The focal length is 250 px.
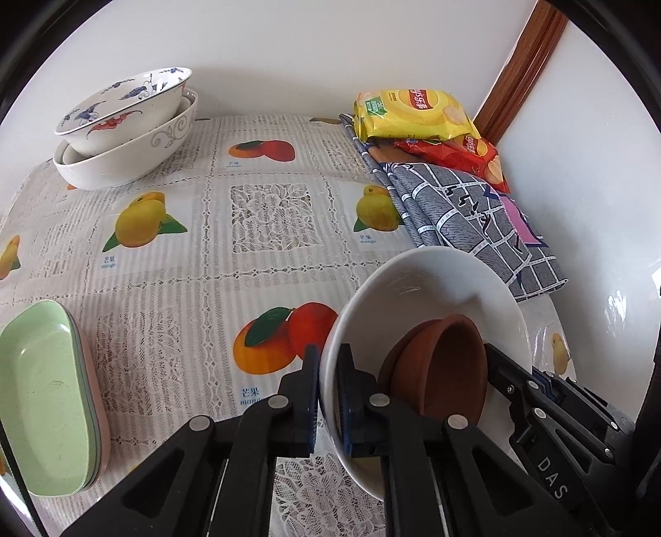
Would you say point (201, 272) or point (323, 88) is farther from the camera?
point (323, 88)

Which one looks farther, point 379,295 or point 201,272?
point 201,272

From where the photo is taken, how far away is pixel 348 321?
0.296 ft

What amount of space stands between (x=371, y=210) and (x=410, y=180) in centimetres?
5.5

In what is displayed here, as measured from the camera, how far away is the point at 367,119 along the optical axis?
0.291 metres

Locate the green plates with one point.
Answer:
(41, 393)

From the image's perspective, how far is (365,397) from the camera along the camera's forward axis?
80 millimetres

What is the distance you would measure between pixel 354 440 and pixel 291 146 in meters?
0.331

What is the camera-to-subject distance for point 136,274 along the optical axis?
0.556ft

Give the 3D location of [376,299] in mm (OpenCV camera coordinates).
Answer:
(22, 5, 114)

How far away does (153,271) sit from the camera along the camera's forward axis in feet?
0.576

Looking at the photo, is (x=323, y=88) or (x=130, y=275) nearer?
(x=130, y=275)

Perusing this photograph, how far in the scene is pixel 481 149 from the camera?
0.324 metres

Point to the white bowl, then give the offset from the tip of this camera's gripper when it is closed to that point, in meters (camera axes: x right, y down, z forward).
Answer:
(434, 298), offset (0.060, -0.029, 0.001)

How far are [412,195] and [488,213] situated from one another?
0.132m

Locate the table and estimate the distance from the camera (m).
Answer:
[186,314], 0.168 m

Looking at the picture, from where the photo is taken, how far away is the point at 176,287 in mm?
175

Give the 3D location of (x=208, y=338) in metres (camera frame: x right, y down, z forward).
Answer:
(-0.084, 0.036, 0.165)

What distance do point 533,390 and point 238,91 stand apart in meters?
0.477

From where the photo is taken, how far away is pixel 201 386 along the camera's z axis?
14.9 cm

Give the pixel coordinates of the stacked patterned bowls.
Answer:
[124,136]
